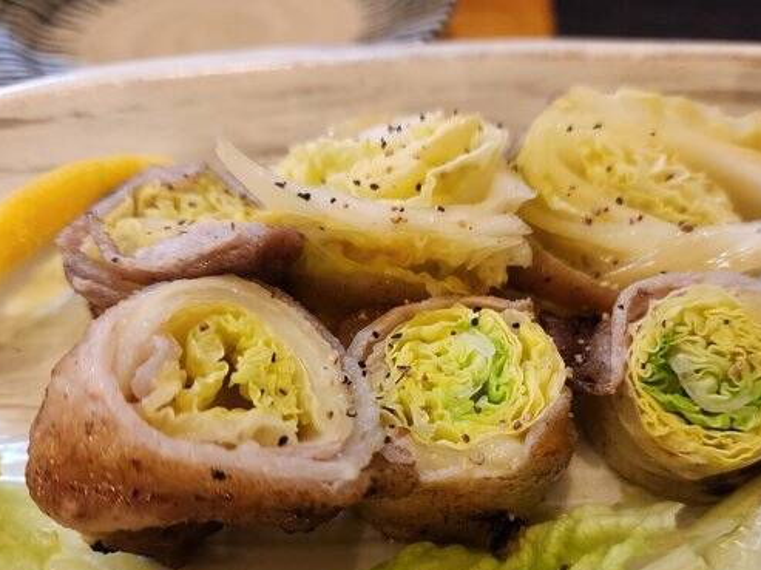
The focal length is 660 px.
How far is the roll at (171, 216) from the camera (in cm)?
18.2
